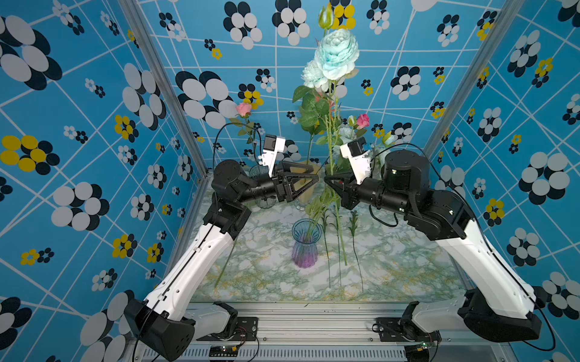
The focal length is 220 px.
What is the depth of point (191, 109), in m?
0.982
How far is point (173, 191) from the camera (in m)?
0.985
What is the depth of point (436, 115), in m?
1.015
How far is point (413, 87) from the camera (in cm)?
91.3
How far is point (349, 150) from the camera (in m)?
0.463
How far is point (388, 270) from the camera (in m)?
0.886
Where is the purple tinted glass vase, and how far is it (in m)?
(306, 233), 0.779 m
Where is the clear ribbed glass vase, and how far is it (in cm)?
(261, 171), 97.1 cm
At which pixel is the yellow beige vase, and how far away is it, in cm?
(307, 197), 96.0 cm
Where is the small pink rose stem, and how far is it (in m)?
(363, 120), 0.788 m
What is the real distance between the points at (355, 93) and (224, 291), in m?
0.950
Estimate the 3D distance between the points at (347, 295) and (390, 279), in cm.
18.6
